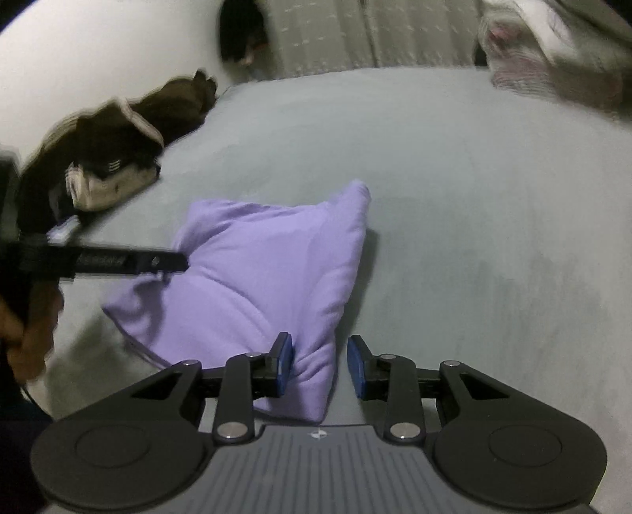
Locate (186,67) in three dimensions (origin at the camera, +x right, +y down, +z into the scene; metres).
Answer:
(-1.019, -1.615, 1.705)

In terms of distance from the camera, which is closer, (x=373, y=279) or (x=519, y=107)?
(x=373, y=279)

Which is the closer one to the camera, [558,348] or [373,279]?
[558,348]

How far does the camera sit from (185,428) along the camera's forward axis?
0.054m

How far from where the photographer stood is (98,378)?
7.04 inches

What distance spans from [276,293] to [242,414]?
134mm

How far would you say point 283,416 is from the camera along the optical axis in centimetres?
13.1

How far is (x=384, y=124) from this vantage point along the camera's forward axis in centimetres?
44.2

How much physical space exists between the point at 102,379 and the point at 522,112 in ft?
2.547

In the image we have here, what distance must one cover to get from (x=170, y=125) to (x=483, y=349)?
94.6 centimetres

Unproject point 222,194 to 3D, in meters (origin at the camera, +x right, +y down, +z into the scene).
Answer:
(-0.121, -0.104, 0.355)

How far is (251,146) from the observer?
492 millimetres

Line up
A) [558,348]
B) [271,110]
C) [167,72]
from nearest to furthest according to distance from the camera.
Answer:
[558,348] < [271,110] < [167,72]

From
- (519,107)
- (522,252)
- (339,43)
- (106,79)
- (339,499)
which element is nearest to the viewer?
(339,499)

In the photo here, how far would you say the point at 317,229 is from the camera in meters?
0.219

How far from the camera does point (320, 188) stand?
1.013ft

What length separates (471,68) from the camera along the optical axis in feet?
3.257

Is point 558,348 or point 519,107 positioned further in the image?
point 519,107

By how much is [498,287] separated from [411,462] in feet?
0.528

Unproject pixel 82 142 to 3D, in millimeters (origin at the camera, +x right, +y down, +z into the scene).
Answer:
(-609, -346, 525)

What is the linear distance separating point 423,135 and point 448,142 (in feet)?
0.152

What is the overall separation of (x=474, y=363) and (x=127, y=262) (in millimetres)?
237

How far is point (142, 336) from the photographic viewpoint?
0.612ft
